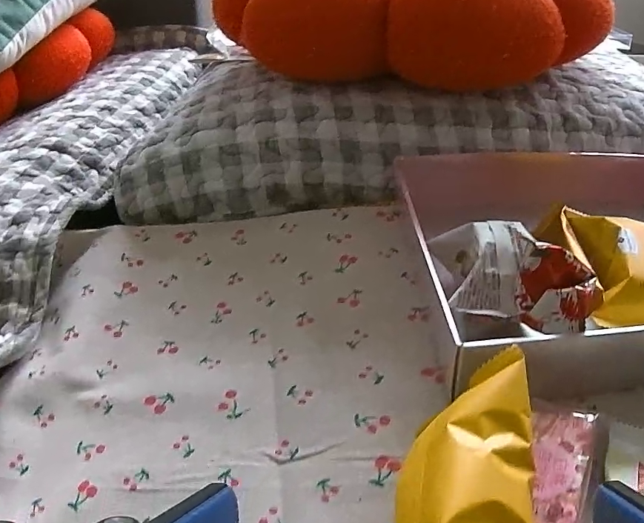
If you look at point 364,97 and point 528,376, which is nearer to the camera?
point 528,376

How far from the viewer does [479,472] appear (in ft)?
0.566

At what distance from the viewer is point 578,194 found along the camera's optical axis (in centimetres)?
40.0

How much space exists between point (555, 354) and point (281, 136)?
0.264 m

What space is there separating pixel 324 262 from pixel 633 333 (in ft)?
0.675

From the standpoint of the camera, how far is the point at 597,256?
0.301 meters

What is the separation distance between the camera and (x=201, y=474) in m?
0.248

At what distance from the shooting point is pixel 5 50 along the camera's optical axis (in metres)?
0.438

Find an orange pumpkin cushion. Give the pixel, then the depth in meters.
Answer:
[411,4], 0.370 meters

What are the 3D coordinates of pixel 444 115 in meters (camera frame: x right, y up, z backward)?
(0.093, 0.119, -0.425)

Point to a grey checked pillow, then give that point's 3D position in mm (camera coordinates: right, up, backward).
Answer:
[419,150], at (73, 87, -419)

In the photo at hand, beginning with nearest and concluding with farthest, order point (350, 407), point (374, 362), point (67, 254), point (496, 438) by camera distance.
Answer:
point (496, 438), point (350, 407), point (374, 362), point (67, 254)

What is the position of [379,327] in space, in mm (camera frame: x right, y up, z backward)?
(33, -38, -318)

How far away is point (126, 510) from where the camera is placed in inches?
9.24

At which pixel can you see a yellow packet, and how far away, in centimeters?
(463, 507), 16.2 centimeters

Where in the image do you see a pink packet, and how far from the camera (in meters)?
(559, 491), 0.192 meters

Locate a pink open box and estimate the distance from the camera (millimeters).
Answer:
[642, 365], 244 millimeters

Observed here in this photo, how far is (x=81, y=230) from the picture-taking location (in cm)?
40.1

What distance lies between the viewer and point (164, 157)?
1.372ft

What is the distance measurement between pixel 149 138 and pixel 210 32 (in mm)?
403

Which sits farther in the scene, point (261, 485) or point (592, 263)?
point (592, 263)

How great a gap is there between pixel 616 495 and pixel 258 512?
0.169 meters
